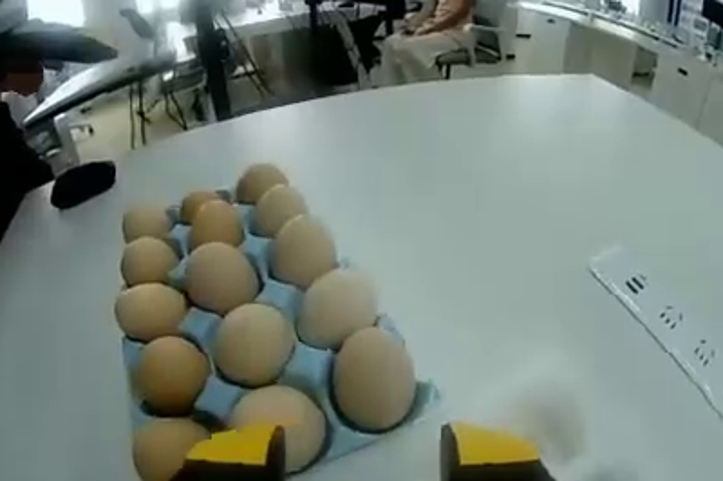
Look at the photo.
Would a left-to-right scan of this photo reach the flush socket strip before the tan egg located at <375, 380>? No
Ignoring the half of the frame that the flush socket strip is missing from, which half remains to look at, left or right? Right
